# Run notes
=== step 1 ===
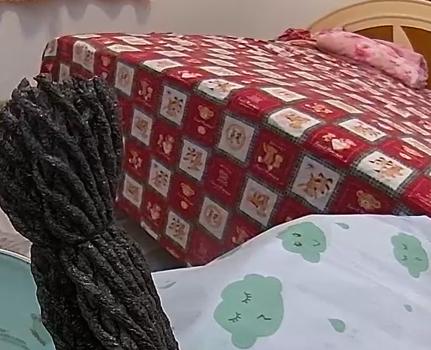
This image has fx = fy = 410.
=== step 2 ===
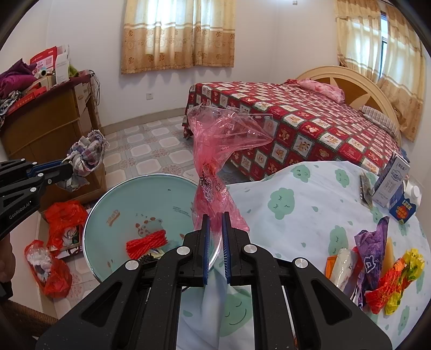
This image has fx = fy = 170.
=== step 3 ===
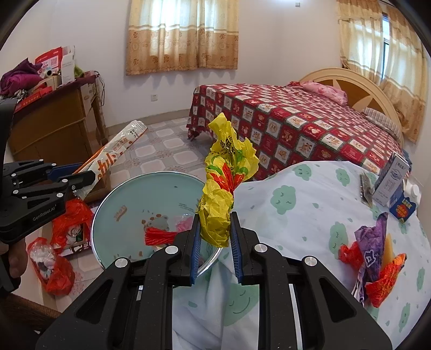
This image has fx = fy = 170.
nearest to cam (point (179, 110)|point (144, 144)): point (144, 144)
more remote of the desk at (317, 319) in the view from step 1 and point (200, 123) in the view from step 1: point (200, 123) in the view from step 1
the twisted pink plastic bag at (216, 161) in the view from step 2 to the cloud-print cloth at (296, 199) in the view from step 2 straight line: 19.2 centimeters
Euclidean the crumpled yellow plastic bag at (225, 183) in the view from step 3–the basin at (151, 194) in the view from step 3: 25.3 centimeters
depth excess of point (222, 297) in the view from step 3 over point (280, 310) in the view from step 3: 12.8 centimeters
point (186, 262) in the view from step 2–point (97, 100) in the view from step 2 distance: 203.9 centimeters
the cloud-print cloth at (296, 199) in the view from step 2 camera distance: 25.2 centimeters
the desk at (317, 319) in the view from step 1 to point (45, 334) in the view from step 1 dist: 20.2 centimeters
